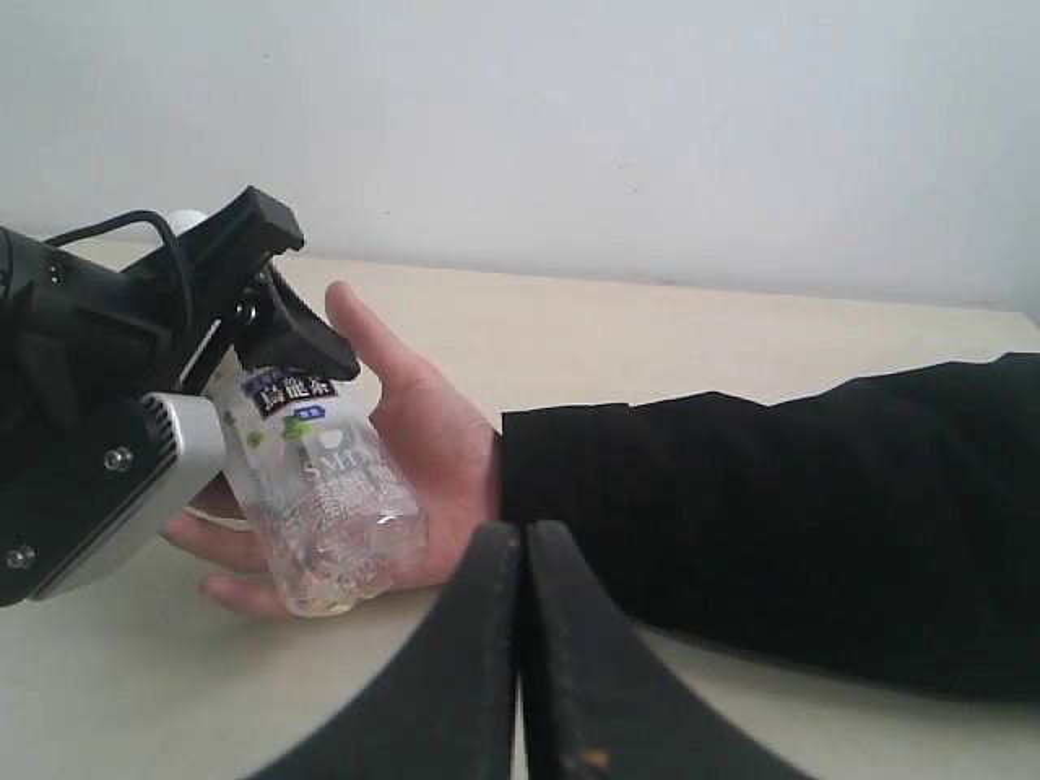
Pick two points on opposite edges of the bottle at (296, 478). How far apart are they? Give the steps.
Real size ≈ 5.0 cm
Edge pixels: (243, 506), (378, 436)
Size in pixels = √((378 - 243)² + (506 - 436)²) = 152 px
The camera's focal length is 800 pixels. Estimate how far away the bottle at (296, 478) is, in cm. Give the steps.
Distance from the camera = focal length × real size / size in pixels = 800 × 5.0 / 152 = 26.3 cm
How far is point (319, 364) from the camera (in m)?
0.29
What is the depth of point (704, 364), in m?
0.58
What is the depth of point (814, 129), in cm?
63.0
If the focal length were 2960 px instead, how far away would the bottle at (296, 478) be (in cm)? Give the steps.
Distance from the camera = focal length × real size / size in pixels = 2960 × 5.0 / 152 = 97.4 cm
